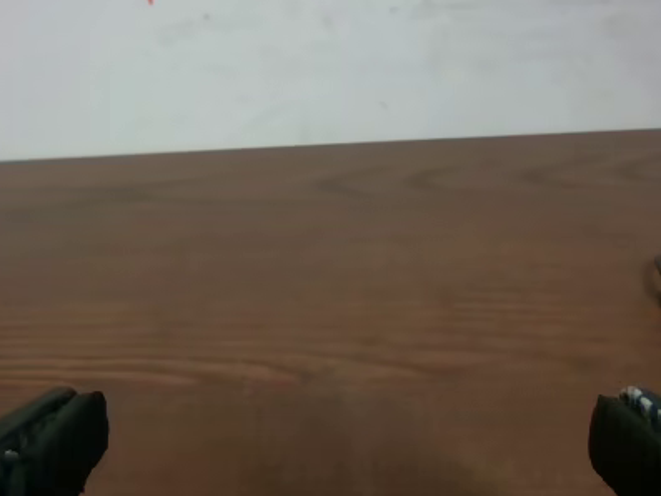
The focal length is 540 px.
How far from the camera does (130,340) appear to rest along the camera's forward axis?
0.368 meters

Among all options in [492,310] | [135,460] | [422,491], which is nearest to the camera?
[422,491]

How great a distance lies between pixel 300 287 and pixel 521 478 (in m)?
0.198

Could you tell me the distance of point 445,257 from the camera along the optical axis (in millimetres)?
417

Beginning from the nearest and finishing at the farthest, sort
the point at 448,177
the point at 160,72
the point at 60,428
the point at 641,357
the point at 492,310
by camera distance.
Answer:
the point at 60,428, the point at 641,357, the point at 492,310, the point at 448,177, the point at 160,72

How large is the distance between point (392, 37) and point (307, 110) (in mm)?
120

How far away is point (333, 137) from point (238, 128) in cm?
10.7

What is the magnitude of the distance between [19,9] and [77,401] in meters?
0.596

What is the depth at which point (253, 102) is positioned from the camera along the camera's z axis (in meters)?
0.591

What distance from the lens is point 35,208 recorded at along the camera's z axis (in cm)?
53.6

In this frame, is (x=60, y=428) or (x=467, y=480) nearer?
(x=60, y=428)

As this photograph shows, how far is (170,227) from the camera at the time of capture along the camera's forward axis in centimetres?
48.5

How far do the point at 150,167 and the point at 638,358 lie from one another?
0.495m

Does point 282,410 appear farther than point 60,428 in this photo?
Yes

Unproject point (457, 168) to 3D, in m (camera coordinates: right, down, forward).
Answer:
(0.128, -0.080, 0.537)

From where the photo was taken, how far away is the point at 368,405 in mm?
306

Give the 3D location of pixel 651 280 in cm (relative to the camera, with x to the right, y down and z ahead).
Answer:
(22.9, 2.3, 37.5)

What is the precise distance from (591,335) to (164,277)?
0.307 meters

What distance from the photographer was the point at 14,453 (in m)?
0.078

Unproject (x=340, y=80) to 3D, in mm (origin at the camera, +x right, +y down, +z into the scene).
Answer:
(11, -179, 574)

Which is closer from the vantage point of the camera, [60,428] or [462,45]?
[60,428]

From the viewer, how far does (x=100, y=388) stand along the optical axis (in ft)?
1.093

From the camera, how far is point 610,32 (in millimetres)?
534
